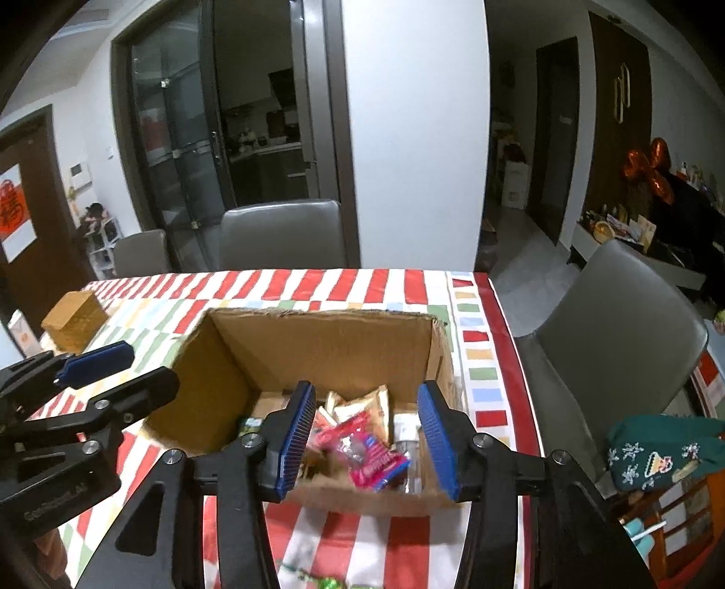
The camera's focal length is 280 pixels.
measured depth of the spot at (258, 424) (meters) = 0.29
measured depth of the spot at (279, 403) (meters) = 0.33
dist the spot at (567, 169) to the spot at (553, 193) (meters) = 0.38
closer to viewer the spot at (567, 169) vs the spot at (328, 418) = spot at (328, 418)
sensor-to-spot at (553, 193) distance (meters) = 2.21
